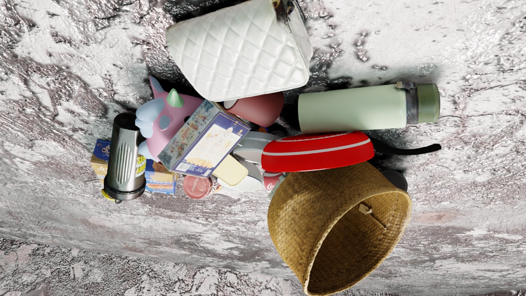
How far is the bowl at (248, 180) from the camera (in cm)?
98.0
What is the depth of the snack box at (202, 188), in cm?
99.2
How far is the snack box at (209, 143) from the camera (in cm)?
72.5
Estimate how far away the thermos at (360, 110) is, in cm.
65.6
